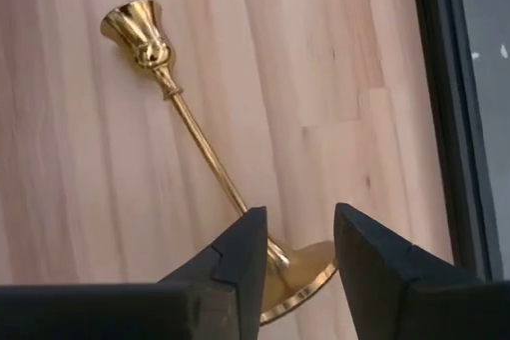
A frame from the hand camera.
From the hand camera's perspective, the gold holder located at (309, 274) is offset from the gripper centerline by 4.0 cm down.
The TCP must translate sideways to align with the gold holder, by 0.6 cm right.
Looking down the gripper's axis, the fingertips are behind the gold holder by 1.9 cm.
